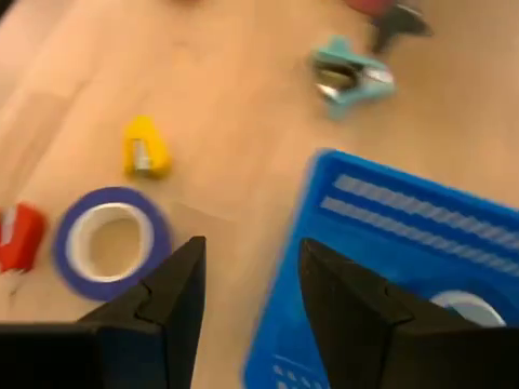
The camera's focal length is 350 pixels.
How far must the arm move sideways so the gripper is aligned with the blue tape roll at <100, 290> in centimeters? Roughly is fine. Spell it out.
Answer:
Seven centimetres left.
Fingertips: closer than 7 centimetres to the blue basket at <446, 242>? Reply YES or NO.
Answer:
NO.
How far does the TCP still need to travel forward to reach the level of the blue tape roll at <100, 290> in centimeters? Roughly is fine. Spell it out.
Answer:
Five centimetres.
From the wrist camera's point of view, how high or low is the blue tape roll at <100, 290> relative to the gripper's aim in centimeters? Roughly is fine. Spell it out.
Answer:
Five centimetres down.
